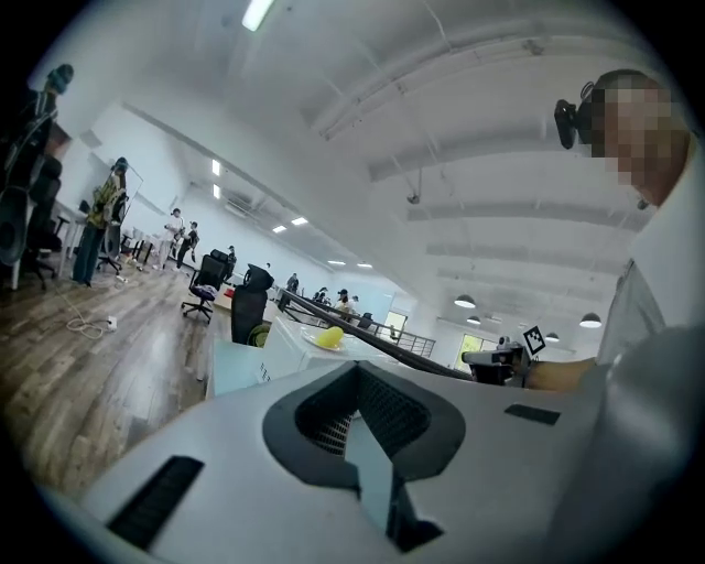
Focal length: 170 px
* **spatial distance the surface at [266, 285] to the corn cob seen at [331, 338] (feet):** 3.1
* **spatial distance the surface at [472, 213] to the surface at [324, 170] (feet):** 9.5
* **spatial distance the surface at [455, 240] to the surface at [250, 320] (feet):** 15.4
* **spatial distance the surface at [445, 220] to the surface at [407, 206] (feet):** 3.1
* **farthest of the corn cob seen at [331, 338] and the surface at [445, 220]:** surface at [445, 220]
